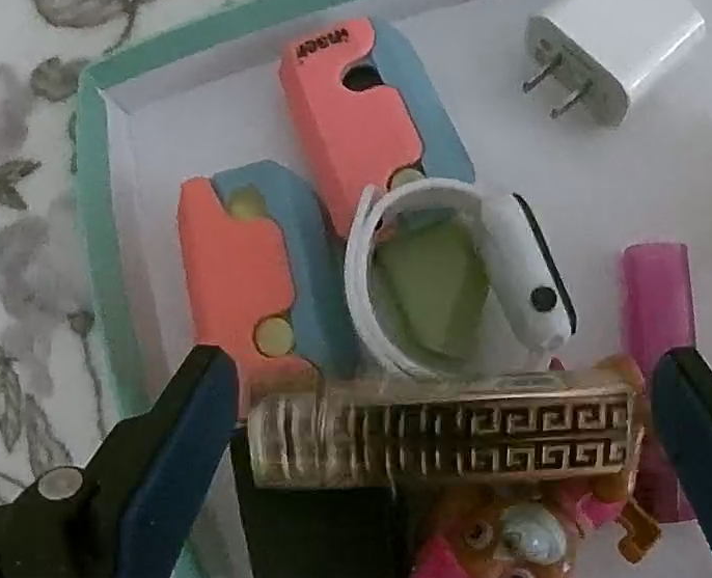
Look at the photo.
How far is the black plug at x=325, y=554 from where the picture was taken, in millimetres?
roughly 145 millimetres
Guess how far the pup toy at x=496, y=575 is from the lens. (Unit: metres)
roughly 0.133 metres
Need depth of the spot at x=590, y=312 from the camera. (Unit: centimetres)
roughly 17.4 centimetres
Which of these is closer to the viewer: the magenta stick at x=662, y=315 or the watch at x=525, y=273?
the watch
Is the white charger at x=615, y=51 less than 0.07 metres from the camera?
no
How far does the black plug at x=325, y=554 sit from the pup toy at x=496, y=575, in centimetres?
roughly 4.0 centimetres
